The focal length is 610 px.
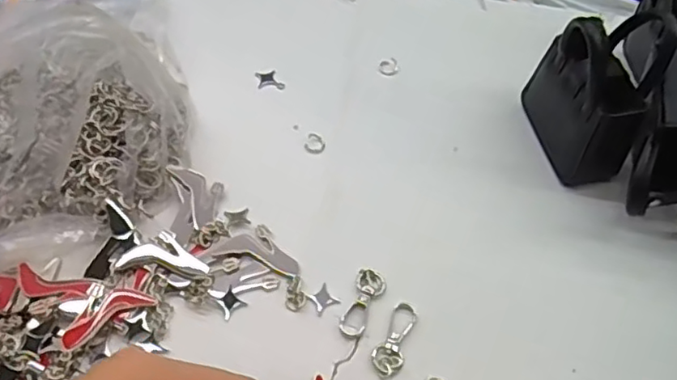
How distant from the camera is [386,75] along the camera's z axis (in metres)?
0.435

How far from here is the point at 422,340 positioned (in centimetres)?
31.8

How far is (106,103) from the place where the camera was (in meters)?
0.362

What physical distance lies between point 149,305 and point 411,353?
0.137 m

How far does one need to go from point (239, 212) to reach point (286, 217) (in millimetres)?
27

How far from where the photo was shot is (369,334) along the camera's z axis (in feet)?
1.035

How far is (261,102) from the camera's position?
1.350 ft

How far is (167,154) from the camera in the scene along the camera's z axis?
1.184 feet

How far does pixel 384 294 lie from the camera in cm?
33.0

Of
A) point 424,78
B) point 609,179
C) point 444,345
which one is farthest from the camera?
point 424,78

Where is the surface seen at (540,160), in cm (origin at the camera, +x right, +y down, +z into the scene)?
(13.0, -1.9, 39.5)

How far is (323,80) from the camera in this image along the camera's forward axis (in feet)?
1.407

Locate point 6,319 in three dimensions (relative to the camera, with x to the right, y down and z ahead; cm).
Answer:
(-16.5, 6.5, 30.6)

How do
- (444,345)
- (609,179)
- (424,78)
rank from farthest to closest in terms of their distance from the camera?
(424,78), (609,179), (444,345)

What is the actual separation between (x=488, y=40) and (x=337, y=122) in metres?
0.144

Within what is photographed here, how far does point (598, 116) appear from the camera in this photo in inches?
13.34

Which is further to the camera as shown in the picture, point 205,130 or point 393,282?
point 205,130

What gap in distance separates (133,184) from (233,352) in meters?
0.112

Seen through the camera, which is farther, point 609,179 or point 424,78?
point 424,78

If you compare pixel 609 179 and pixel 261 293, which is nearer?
pixel 261 293

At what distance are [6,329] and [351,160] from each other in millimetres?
211

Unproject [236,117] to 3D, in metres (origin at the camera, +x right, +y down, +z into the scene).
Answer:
(-0.067, -0.047, 0.400)

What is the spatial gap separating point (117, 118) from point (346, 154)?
5.52 inches
